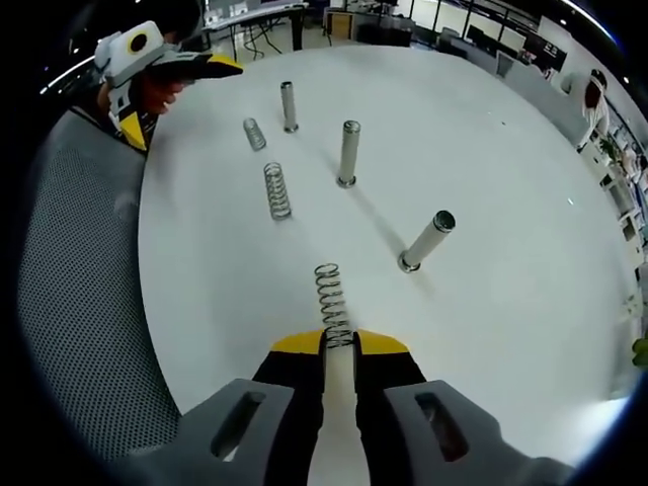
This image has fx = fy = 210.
Taking depth into account, pixel (290, 137) and pixel (349, 92) are 14.8 centimetres apart.
The camera's distance to pixel (290, 137) comes out to 21.1 centimetres.
Between pixel (328, 265) and pixel (480, 134), the one that lies farther from the camera is pixel (480, 134).
Along the optical axis, pixel (349, 92) is offset behind pixel (355, 404) by 17.0 centimetres.
Of pixel (357, 86) and pixel (444, 131), the camera is farther from pixel (357, 86).
